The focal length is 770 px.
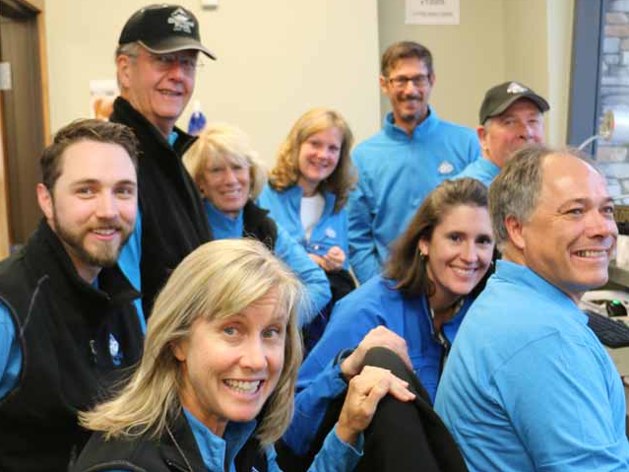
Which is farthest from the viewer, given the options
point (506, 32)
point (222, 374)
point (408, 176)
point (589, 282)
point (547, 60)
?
point (506, 32)

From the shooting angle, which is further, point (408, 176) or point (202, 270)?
point (408, 176)

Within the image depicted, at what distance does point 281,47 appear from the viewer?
13.8ft

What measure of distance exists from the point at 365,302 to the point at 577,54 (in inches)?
95.3

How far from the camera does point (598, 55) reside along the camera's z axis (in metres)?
3.80

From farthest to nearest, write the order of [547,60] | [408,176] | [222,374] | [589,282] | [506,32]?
[506,32]
[547,60]
[408,176]
[589,282]
[222,374]

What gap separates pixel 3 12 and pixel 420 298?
9.14ft

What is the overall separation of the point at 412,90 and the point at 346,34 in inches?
46.1

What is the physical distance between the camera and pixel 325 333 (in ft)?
6.40

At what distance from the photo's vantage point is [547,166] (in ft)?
5.17

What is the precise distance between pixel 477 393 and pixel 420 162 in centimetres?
197

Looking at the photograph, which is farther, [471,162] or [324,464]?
[471,162]

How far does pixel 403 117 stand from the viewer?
3.26m

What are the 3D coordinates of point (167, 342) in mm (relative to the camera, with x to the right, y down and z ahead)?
(-226, 164, 1199)

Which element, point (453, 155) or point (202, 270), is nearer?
point (202, 270)

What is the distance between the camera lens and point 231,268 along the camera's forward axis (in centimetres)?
118

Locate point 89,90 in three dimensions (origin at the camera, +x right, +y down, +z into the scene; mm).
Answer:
(-1187, -767, 4108)

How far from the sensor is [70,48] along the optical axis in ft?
13.3

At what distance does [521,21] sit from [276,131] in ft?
4.90

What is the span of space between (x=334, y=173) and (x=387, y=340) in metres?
1.76

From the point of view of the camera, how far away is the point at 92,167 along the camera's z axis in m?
1.63

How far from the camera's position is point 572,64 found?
380 cm

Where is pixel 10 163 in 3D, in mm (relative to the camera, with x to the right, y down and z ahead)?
(-1540, -369, 3959)
